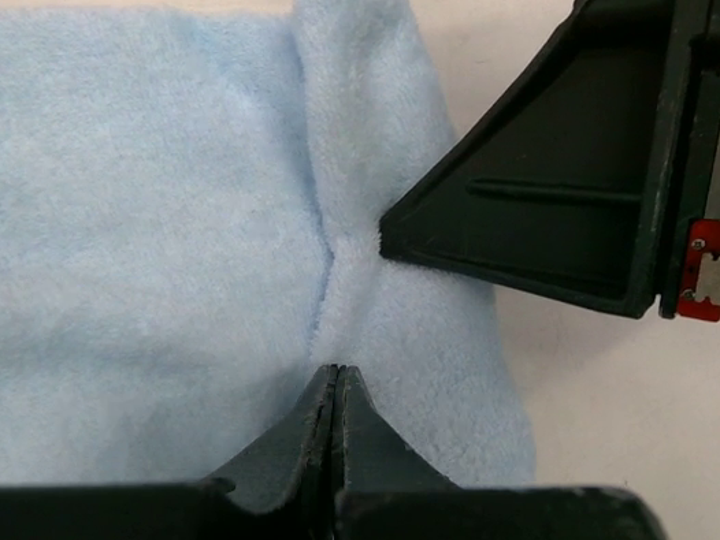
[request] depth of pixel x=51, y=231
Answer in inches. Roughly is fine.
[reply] Depth: 5 inches.
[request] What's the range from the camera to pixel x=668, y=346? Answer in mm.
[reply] The depth is 220 millimetres.
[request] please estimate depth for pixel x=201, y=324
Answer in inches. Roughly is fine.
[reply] Looks like 5 inches.
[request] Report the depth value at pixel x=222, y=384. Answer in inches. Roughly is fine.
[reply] Looks like 5 inches.
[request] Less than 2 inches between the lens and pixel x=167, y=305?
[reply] no
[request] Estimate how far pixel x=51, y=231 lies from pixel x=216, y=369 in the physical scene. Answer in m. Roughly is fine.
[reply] roughly 0.05 metres
